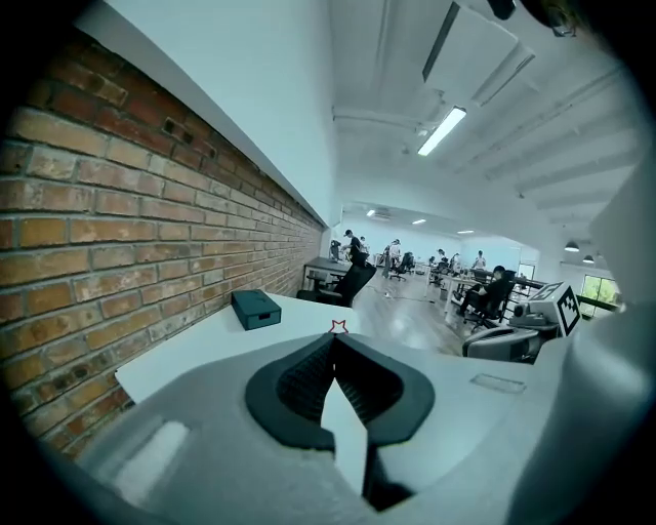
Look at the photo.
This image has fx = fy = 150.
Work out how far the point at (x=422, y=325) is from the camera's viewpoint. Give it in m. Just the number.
2.188
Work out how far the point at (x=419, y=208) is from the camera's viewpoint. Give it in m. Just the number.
2.951
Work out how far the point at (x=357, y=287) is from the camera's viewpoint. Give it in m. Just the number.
1.611
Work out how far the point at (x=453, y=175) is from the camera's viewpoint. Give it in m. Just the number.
2.701
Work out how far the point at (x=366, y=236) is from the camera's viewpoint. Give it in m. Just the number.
4.338
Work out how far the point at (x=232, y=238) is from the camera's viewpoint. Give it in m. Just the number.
0.626
